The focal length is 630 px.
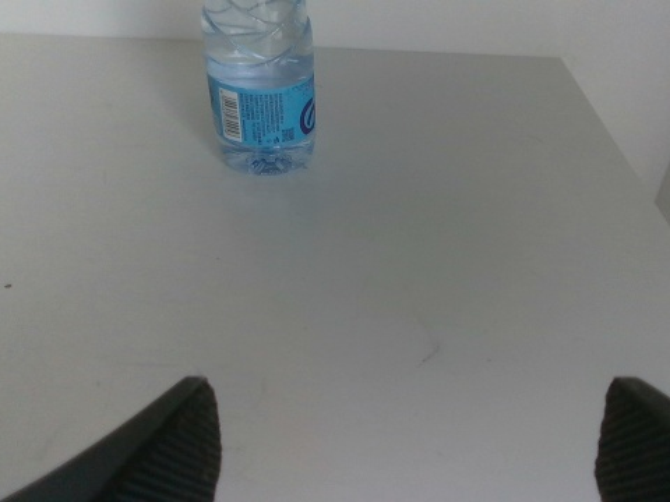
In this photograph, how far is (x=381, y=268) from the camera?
35.1 centimetres

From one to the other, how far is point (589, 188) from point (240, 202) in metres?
0.23

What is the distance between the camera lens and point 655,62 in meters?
0.61

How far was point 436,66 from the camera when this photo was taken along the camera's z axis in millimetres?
592

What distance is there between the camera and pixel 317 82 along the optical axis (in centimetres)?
55.3

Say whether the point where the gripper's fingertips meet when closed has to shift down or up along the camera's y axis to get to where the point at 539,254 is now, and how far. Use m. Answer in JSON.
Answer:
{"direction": "up", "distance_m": 0.031}

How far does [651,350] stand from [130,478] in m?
0.28

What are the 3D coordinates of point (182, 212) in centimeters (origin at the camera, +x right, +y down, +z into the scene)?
(-9.3, -2.3, 38.9)

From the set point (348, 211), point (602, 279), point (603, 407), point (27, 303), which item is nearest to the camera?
point (603, 407)

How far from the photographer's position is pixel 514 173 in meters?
0.44

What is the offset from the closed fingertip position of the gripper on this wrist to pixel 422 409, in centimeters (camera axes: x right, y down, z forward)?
(2.4, 3.6, 15.4)

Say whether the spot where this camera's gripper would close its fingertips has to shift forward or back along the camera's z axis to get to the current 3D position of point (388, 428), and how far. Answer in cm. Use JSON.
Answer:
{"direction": "forward", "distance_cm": 14.6}

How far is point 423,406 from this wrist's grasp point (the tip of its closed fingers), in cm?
16.1

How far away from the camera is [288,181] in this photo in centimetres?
42.2

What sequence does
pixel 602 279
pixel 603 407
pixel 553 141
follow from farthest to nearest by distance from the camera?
pixel 553 141 > pixel 602 279 > pixel 603 407

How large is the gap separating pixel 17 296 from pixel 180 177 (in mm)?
132

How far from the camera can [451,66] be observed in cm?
59.3

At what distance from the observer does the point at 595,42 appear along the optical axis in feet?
1.96

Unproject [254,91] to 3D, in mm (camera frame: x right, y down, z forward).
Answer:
(-48, -96, 382)

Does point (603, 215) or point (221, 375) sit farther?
point (603, 215)

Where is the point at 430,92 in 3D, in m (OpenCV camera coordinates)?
(0.083, -0.137, 0.544)

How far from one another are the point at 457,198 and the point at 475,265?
0.230 feet

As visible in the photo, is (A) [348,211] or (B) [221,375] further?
(A) [348,211]

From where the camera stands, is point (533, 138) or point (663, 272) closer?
point (663, 272)

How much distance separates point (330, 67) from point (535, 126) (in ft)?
0.65

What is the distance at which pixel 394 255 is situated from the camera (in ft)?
1.18

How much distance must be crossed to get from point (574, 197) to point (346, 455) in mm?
254
